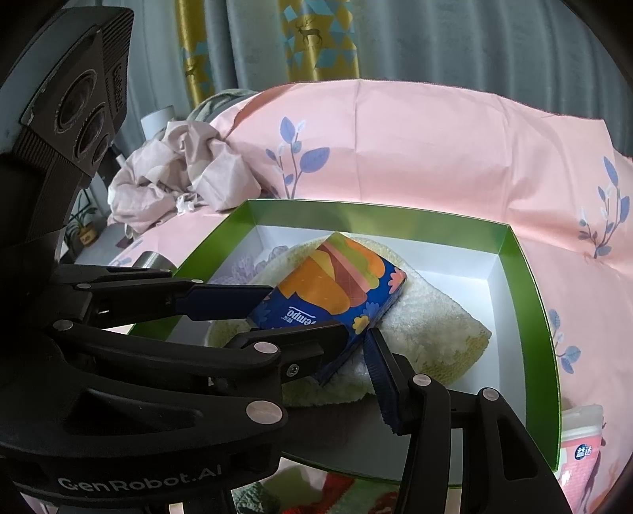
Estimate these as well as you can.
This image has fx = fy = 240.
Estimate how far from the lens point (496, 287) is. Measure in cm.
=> 18.2 cm
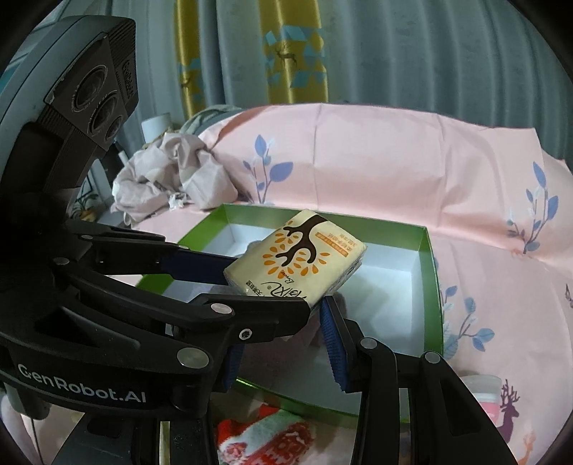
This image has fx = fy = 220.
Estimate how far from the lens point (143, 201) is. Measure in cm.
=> 41.3 cm
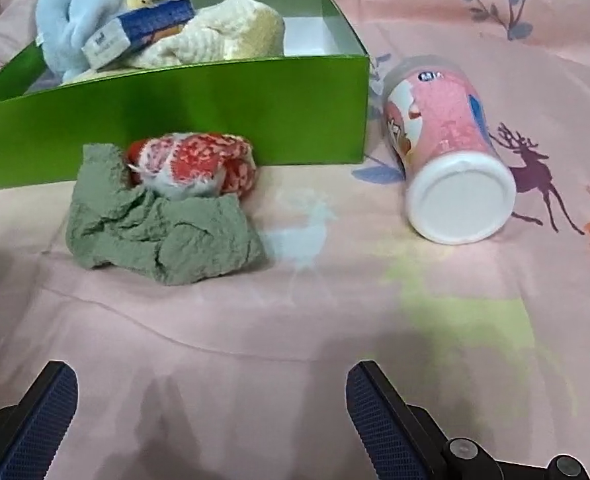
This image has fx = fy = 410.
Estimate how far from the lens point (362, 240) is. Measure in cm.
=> 20.1 cm
